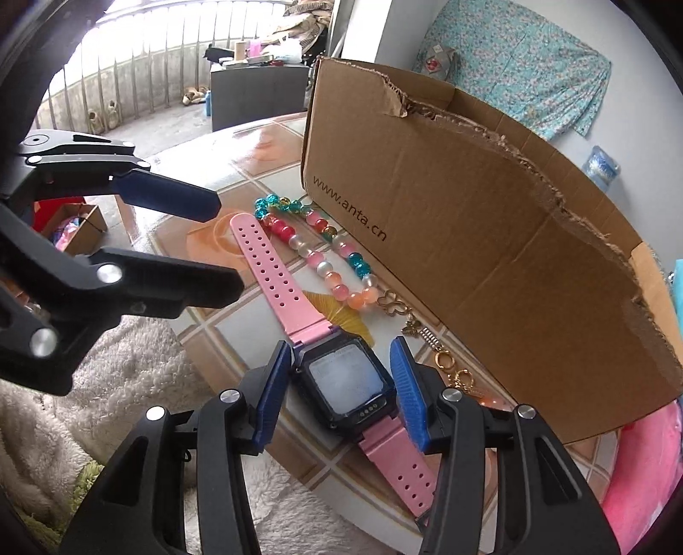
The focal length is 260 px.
For this image, is the camera closer to pixel column 561, row 249 or not, when compared with pixel column 470, row 226? (yes/no) -> Yes.
What's the depth of pixel column 180, row 167 in this frame? -> 23.8 cm.
Quick one: depth of pixel column 342, row 301? -> 18.0 cm.
How far from pixel column 180, row 167 is pixel column 561, row 249? -> 34.6 cm.
How far from the camera would you say pixel column 438, row 277 is? -> 17.2 cm.
How far back from the lens is pixel column 263, row 295? -> 17.1 cm.
